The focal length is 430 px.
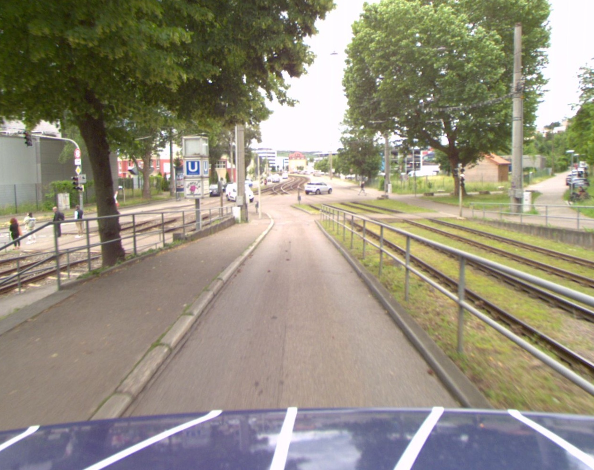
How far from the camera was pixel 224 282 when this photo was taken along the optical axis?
7588 mm

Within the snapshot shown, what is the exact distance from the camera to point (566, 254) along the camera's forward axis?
48.7ft

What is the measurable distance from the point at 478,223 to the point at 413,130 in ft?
56.6

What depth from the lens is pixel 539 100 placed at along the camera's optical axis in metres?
33.8

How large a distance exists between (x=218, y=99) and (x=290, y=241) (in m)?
7.55

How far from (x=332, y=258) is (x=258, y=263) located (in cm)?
186

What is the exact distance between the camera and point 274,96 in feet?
29.6

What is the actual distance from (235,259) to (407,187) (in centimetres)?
4946

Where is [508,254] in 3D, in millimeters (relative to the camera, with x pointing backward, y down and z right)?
(-15185, 635, 7322)

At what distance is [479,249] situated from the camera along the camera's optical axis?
54.0 feet

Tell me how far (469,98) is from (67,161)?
37.1 m

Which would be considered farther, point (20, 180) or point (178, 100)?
point (20, 180)

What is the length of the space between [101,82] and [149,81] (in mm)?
972

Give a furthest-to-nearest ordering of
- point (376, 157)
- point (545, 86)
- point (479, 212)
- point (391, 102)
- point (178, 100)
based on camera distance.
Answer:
point (376, 157)
point (545, 86)
point (391, 102)
point (479, 212)
point (178, 100)

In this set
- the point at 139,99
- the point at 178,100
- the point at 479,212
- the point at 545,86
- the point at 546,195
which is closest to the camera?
the point at 178,100

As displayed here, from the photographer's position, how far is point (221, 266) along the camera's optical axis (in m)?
9.17

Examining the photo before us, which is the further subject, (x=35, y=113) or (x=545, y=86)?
(x=545, y=86)

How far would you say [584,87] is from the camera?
231 feet

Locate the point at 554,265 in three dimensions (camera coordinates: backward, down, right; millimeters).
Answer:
(-13334, 896, 7819)

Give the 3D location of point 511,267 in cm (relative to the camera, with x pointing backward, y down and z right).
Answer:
(-1301, 93, 637)

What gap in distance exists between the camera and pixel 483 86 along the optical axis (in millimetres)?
30015

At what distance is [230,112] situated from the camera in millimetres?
8309

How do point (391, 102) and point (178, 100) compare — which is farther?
point (391, 102)
